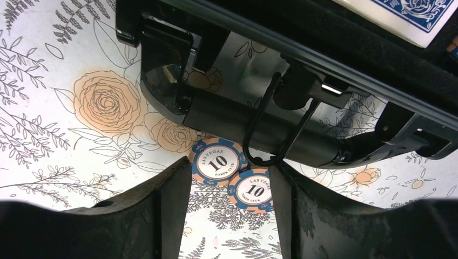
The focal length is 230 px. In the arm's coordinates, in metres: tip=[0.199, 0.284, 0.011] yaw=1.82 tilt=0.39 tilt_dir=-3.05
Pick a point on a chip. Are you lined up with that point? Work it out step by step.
Chip: at (248, 188)
Spot straight below the gripper: (229, 154)
Gap right in the image ≈ 0.014 m
Gap up in the image ≈ -0.031 m
Image right, in the arm's axes = (cos(yaw), sin(yaw)) = (cos(1.82), sin(1.82)) = (-0.247, 0.969)
Image up, in the arm's axes = (-sin(yaw), cos(yaw)) = (-0.969, -0.247)
Move = gap right * image right + gap up * image up = 0.014 * (-0.247, 0.969) + (-0.031) * (-0.969, -0.247) = (0.027, 0.021) m
Goal = tip + move = (0.199, 0.284) + (0.027, 0.021) = (0.226, 0.305) m
Distance to move = sqrt(0.027^2 + 0.021^2) = 0.034 m
Lined up (within 0.02 m)? 0.034 >= 0.02, so no
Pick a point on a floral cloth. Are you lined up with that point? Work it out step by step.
Floral cloth: at (88, 141)
Spot straight below the gripper: (229, 154)
Gap right in the image ≈ -0.088 m
Gap up in the image ≈ 0.014 m
Image right, in the arm's axes = (cos(yaw), sin(yaw)) = (cos(1.82), sin(1.82)) = (-0.247, 0.969)
Image up, in the arm's axes = (-sin(yaw), cos(yaw)) = (-0.969, -0.247)
Move = gap right * image right + gap up * image up = -0.088 * (-0.247, 0.969) + 0.014 * (-0.969, -0.247) = (0.008, -0.089) m
Goal = tip + move = (0.199, 0.284) + (0.008, -0.089) = (0.207, 0.195) m
Distance to move = sqrt(0.008^2 + (-0.089)^2) = 0.089 m
Lined up (within 0.02 m)? 0.089 >= 0.02, so no
